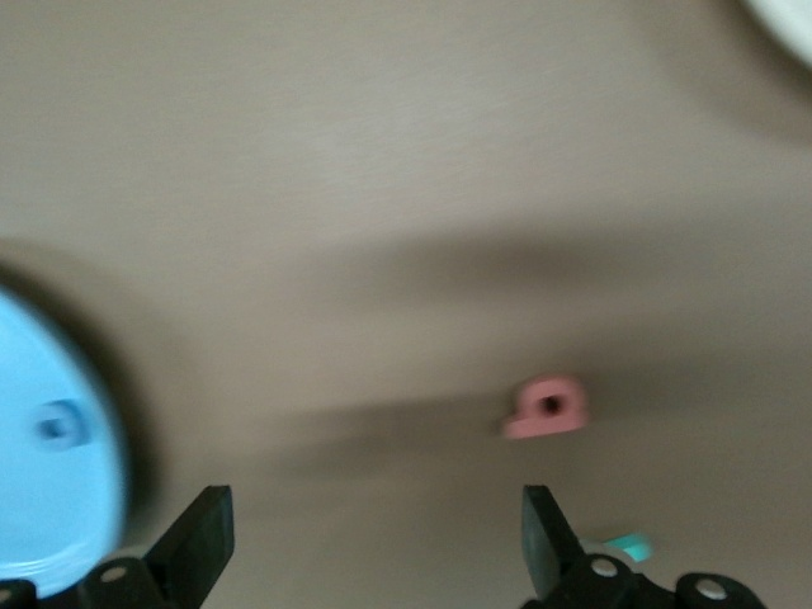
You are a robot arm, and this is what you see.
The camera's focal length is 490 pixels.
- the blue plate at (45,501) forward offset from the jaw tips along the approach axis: 8 cm
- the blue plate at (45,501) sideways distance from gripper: left: 18 cm
